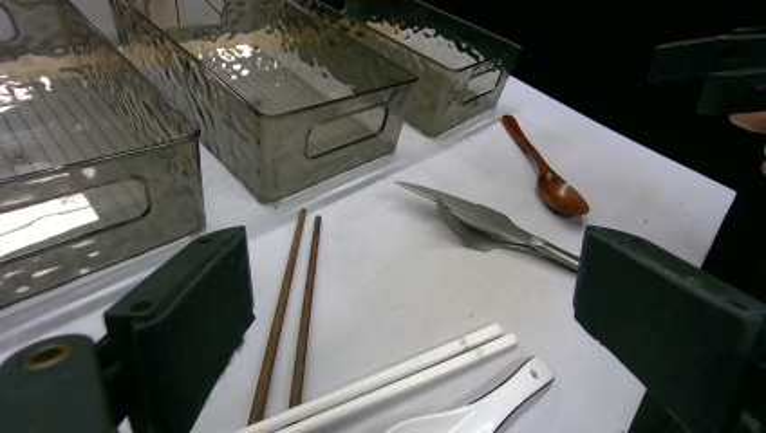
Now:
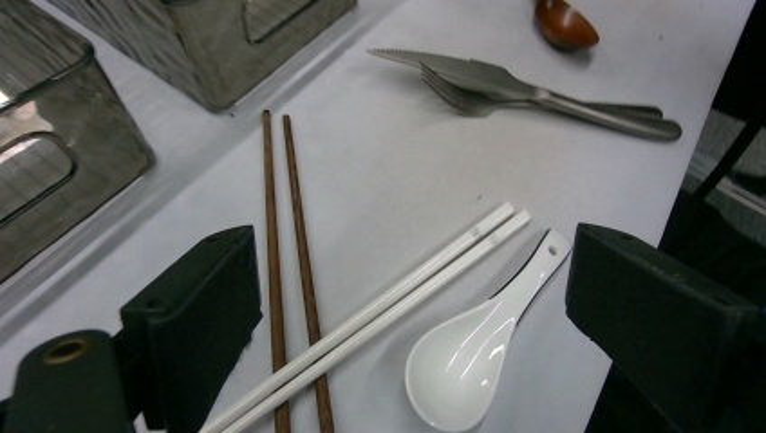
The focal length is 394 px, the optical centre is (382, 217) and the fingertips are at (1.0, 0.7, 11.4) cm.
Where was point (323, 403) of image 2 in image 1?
out of view
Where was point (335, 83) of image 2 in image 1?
[364, 202]
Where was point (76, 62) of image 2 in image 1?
[184, 137]
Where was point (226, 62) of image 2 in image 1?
[284, 168]
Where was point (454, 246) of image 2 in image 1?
[442, 349]
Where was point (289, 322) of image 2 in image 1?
[276, 384]
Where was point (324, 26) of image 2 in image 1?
[364, 160]
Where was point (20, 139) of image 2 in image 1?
[125, 178]
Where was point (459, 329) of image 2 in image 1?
[429, 427]
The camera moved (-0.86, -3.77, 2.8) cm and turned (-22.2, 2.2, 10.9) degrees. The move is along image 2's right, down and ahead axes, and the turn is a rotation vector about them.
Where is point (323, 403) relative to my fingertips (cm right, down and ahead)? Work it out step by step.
In image 1: out of view, so can't triangulate
Estimated depth ≈ 17.9 cm
Right of the camera = (x - centre x) · depth / focal length = (323 - 382) · 17.9 / 394 = -2.7 cm
Down from the camera = (y - centre y) · depth / focal length = (403 - 217) · 17.9 / 394 = 8.5 cm
Offset = (right, down, depth) - fingertips = (-2.7, 8.5, 17.9) - (1.0, 0.7, 11.4) = (-3.7, 7.8, 6.5) cm
If I closed now, would that point be between the fingertips? no
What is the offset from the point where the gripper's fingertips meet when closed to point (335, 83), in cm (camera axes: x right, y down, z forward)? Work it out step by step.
In image 1: (364, 202)
Lens distortion: small
Without the rotation = (364, 202) rotated by (22.2, -2.2, -10.9) degrees = (328, 45)
Shift in y = 45 - 83 = -38 px
Pixels from centre = 45 - 217 = -172 px
Depth = (focal length · move down - pixels from centre · move ahead) / shift = (394 · (-3.77) - (-172) · 2.8) / (-38) = (-1485.38 - (-481.6)) / (-38) = -1003.78 / (-38) = 26.4 cm
Right of the camera = (x - centre x) · depth / focal length = (335 - 382) · 26.4 / 394 = -3.1 cm
Down from the camera = (y - centre y) · depth / focal length = (83 - 217) · 26.4 / 394 = -9.0 cm
Offset = (right, down, depth) - fingertips = (-3.1, -9.0, 26.4) - (1.0, 0.7, 11.4) = (-4.1, -9.7, 15.0) cm
If I closed now, would that point be between the fingertips? no
